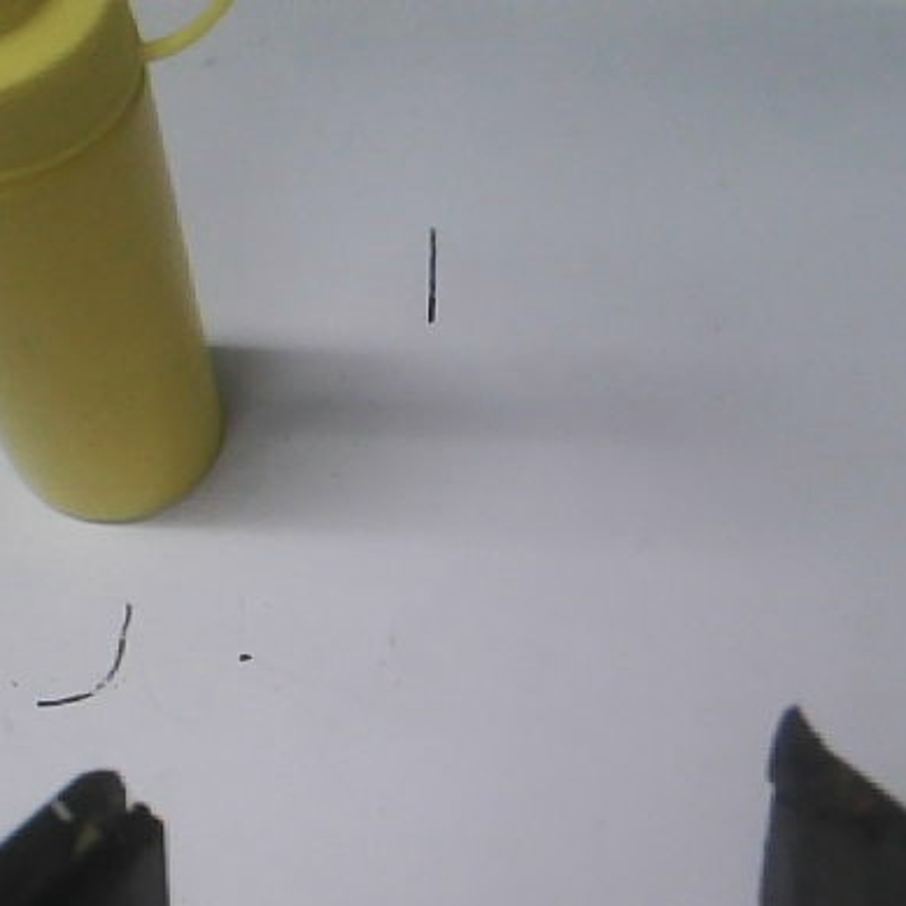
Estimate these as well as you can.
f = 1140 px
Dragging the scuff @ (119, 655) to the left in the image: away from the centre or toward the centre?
away from the centre
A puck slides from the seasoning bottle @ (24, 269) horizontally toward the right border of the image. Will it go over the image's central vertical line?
yes
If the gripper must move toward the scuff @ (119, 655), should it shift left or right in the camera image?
left
